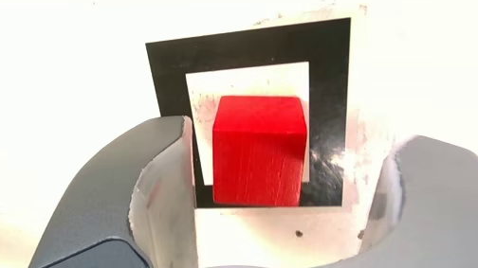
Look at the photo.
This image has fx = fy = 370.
From this photo, how wide is the red cube in metres?

0.039 m.

What's the depth of the red cube in this frame in metres?

0.157 m.

